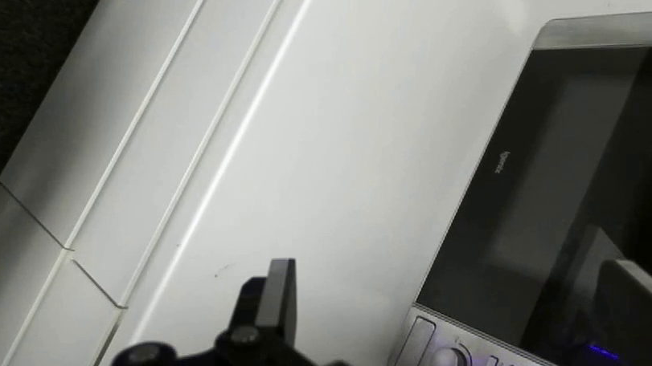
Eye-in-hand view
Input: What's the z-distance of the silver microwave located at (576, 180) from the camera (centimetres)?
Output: 52.3 centimetres
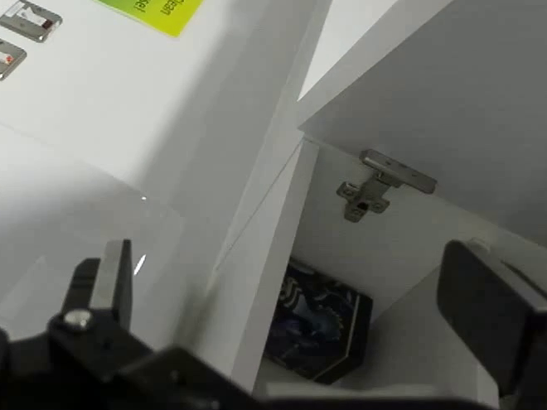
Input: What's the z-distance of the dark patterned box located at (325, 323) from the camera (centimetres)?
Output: 66.4 centimetres
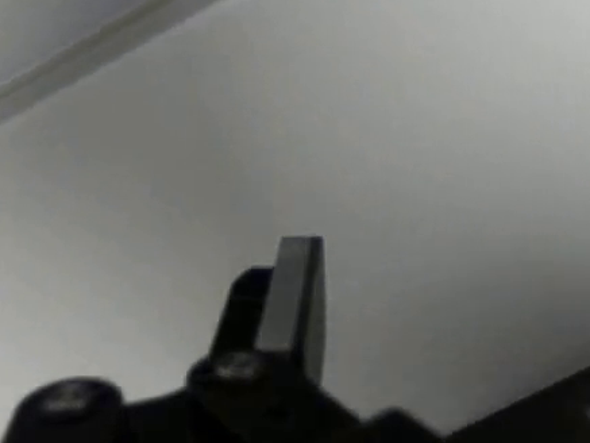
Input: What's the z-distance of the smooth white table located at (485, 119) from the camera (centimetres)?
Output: 40.9 centimetres
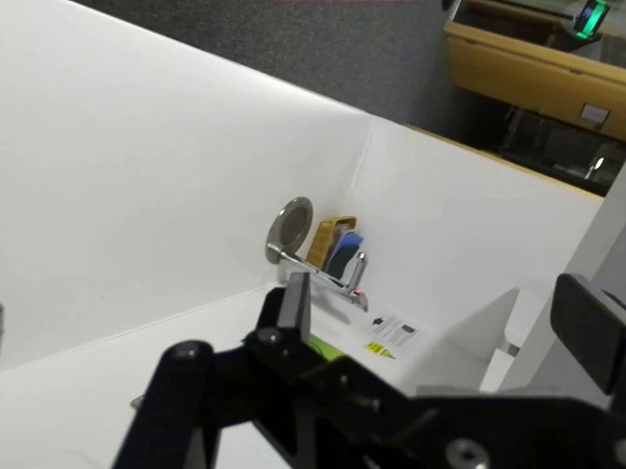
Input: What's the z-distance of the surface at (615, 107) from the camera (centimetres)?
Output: 423.3 centimetres
